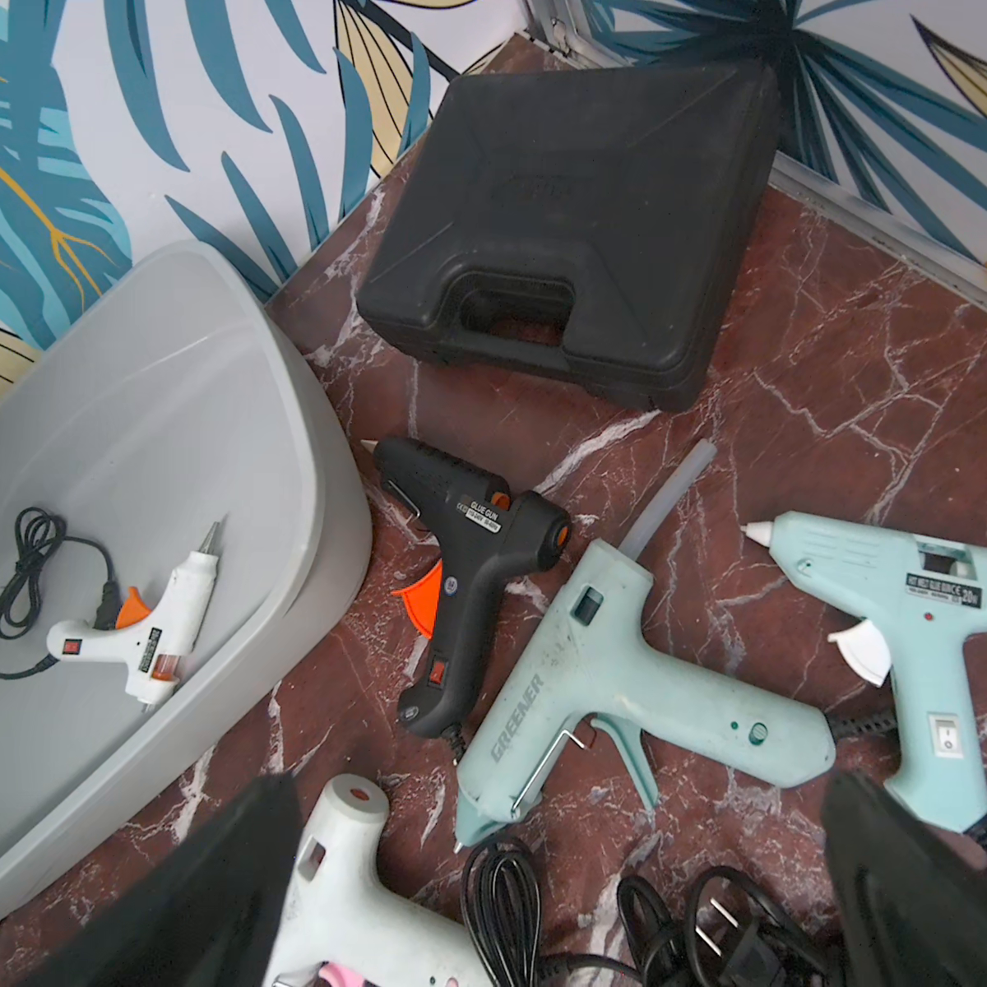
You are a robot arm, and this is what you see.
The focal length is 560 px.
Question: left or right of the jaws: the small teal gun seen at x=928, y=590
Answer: Right.

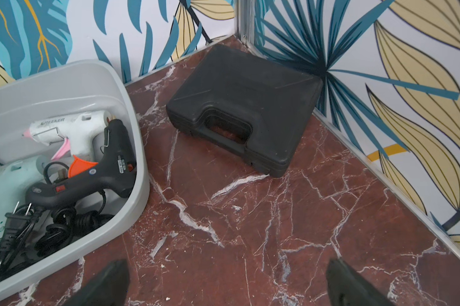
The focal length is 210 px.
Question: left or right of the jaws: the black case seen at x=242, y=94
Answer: Right.

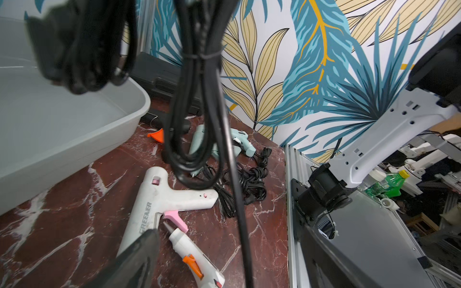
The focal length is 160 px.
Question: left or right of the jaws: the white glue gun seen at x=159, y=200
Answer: Left.

